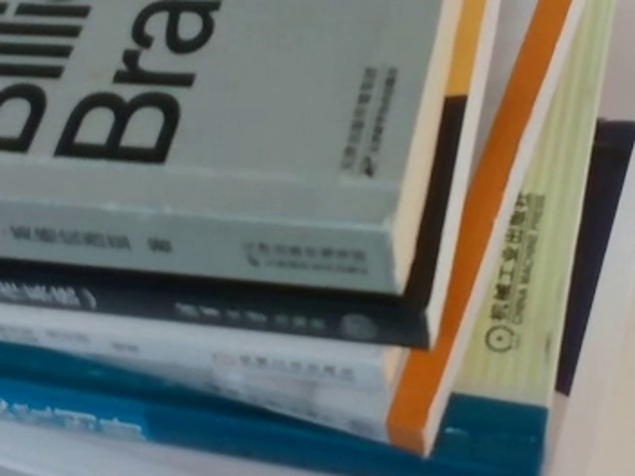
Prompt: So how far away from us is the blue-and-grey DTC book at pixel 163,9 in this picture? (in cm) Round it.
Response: The camera is 22 cm from the blue-and-grey DTC book at pixel 163,9.

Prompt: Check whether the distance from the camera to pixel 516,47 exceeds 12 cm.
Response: Yes.

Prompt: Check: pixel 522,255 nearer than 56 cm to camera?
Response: Yes.

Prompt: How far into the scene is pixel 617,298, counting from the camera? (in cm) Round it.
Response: That's 27 cm.

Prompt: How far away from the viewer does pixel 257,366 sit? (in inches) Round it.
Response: Roughly 9 in from the viewpoint.

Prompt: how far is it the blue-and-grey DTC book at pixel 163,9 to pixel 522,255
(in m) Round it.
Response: Around 0.10 m.

